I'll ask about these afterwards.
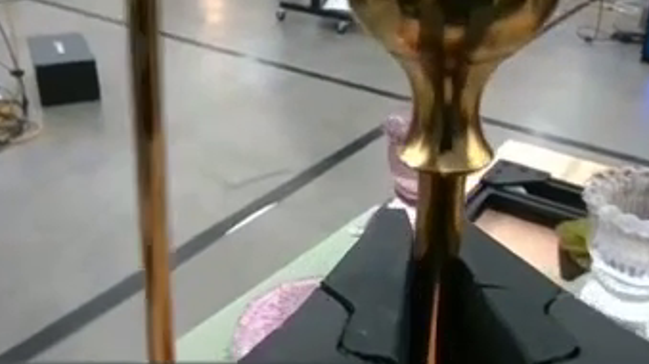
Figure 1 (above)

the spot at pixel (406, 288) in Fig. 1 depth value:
8 centimeters
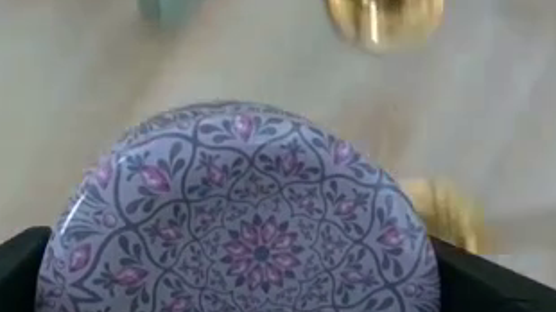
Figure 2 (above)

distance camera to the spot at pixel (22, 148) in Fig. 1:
289 centimeters
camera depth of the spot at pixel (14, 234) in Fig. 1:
229 centimeters
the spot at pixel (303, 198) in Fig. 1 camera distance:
253 centimeters
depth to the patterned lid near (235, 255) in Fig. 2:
9 centimeters
